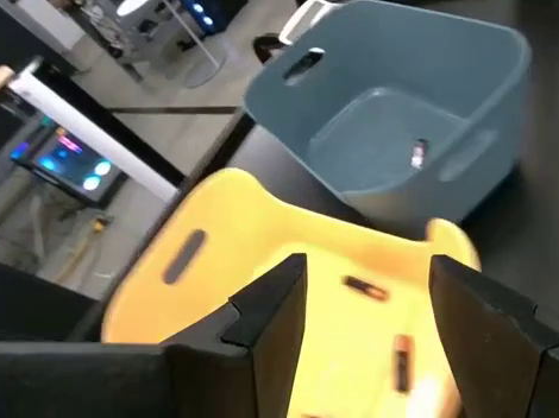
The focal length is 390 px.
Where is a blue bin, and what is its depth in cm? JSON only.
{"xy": [399, 77], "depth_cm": 48.2}
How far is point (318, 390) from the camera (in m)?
0.33
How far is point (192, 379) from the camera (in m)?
0.04
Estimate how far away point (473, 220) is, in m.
0.35
